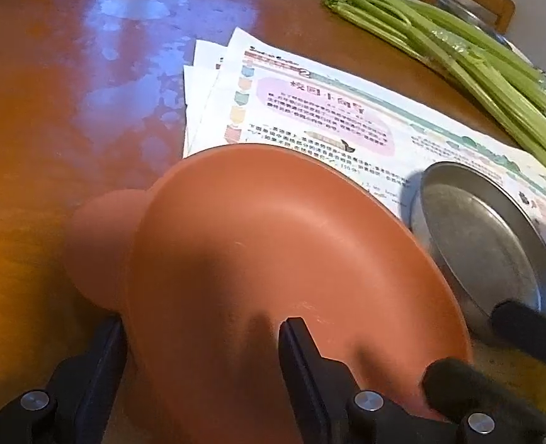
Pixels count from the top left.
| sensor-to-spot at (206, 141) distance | 8.1 in |
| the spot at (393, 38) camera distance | 16.9 in |
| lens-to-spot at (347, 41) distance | 15.1 in |
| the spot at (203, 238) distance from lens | 5.9 in |
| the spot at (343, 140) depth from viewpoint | 10.0 in |
